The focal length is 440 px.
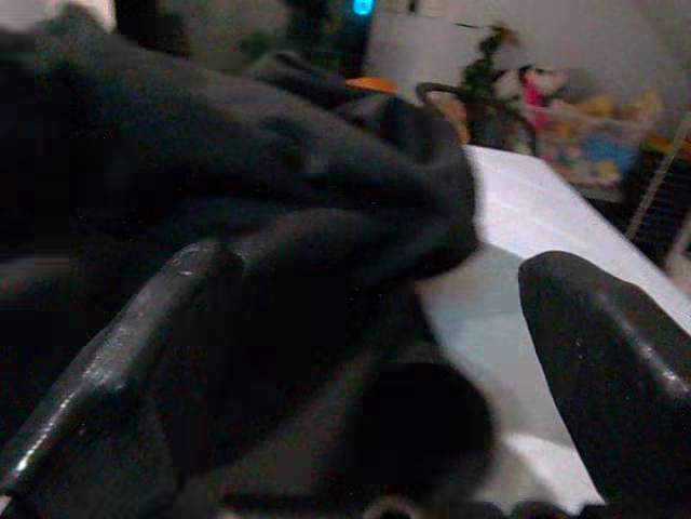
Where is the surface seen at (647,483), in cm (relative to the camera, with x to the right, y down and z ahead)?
(4.3, 3.2, 6.2)

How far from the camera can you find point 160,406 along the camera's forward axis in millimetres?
63

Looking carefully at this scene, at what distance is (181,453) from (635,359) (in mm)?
69

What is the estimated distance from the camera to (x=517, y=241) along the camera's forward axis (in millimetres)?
321

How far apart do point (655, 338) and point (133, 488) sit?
0.08 m

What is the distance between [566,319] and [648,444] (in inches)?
0.99

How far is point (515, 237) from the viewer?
328 mm

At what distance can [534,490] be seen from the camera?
126 mm

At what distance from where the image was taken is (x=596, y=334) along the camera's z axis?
72 millimetres

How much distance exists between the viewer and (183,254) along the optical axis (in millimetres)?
92

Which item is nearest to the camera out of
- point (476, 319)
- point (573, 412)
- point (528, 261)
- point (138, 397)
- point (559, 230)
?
point (138, 397)

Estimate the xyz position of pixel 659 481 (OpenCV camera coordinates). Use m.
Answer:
(0.043, 0.031, 0.060)

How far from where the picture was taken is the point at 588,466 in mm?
75

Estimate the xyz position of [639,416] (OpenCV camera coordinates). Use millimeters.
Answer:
(42, 23, 62)

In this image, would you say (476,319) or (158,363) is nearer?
(158,363)

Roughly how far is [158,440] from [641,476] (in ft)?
0.23

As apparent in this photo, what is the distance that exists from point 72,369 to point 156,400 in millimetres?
12

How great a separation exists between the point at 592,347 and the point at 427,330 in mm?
125

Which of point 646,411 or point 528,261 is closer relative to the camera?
point 646,411

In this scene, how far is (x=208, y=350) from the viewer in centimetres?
7.9

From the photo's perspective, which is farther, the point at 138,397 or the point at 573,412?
the point at 573,412

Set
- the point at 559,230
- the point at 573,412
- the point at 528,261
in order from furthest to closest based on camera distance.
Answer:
1. the point at 559,230
2. the point at 528,261
3. the point at 573,412

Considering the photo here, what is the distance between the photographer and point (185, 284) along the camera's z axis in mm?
75
